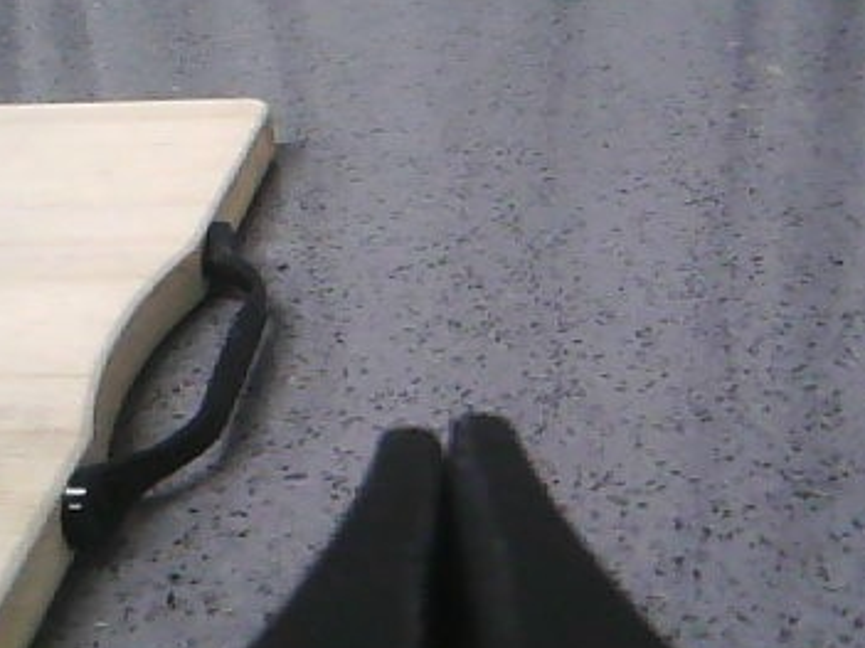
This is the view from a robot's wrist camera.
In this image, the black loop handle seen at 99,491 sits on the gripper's left.
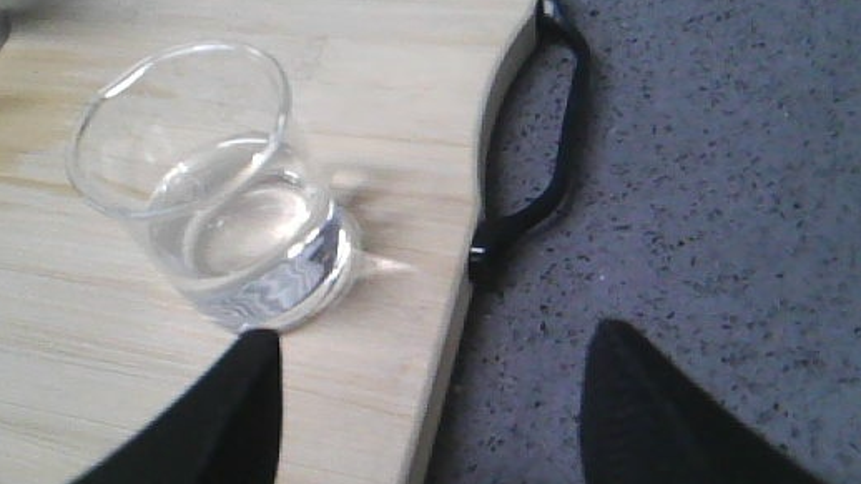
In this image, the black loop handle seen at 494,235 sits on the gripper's right.
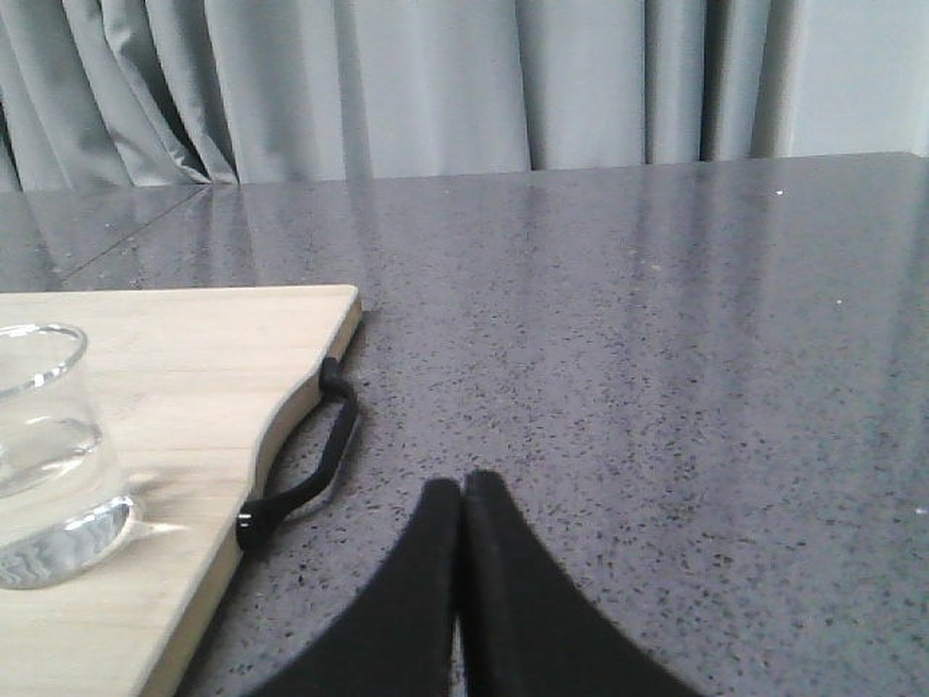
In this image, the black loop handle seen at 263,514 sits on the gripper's left.
